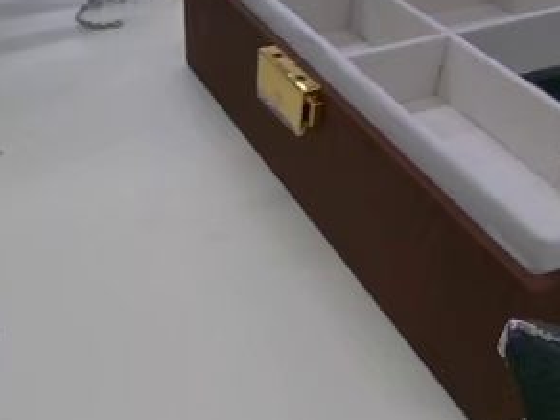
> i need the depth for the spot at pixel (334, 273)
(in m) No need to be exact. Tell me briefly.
0.24 m or so.
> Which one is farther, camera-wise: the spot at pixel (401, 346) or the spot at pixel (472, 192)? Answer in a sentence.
The spot at pixel (401, 346) is farther.
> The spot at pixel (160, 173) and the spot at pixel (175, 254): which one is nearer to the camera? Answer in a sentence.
That's the spot at pixel (175, 254).
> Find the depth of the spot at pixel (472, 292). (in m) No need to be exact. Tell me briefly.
0.18 m or so.
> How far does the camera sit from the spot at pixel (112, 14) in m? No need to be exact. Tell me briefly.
Looks like 0.40 m.
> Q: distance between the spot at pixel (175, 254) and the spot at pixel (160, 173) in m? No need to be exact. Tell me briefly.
Approximately 0.05 m.
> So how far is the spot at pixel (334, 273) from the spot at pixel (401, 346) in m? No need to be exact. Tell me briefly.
Straight line: 0.04 m.
